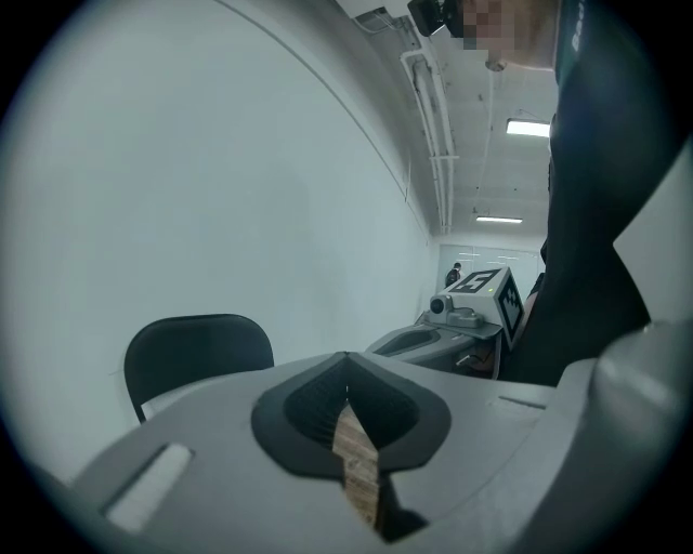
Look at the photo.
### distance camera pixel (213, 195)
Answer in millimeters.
Around 374 mm.

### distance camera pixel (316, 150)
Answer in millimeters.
Around 654 mm.

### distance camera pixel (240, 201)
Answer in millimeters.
Around 443 mm.

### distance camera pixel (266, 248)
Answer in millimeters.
Around 545 mm.

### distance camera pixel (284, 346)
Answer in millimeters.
Around 636 mm.

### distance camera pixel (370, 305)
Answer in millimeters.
Around 1315 mm.

